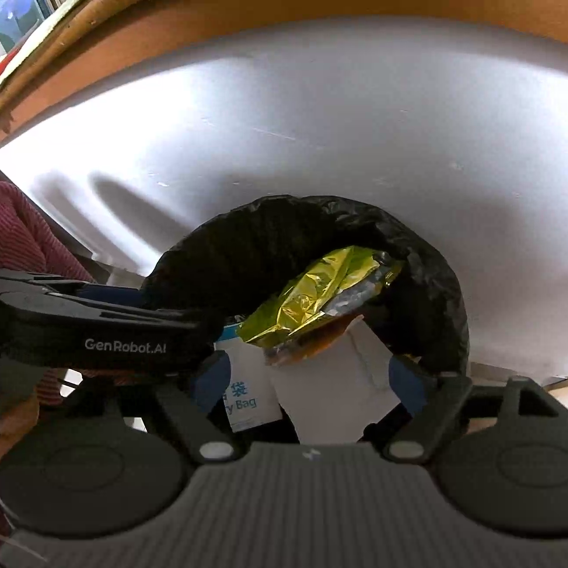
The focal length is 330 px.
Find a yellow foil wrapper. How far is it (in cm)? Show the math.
Pixel: (290, 314)
Edges: (255, 345), (374, 250)
Size in pixels = sqrt((374 - 255)**2 + (345 - 250)**2) = 152 px
Real size ~ 13.1 cm
Distance = focal length * real size / size in pixels = 330 * 13.1 / 152 = 28.4 cm
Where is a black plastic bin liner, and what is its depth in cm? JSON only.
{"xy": [242, 257], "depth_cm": 33.4}
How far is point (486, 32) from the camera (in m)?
0.108
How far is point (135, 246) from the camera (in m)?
0.588
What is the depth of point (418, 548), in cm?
3.2
